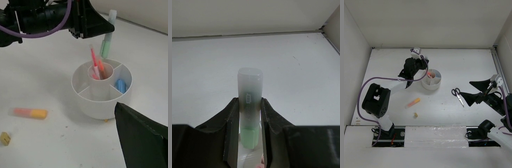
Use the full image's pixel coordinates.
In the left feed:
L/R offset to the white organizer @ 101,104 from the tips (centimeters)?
9.3 right

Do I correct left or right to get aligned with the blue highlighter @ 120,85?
right

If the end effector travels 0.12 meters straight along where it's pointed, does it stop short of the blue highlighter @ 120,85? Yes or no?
Yes

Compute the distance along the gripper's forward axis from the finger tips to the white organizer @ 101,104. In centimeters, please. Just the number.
17.9

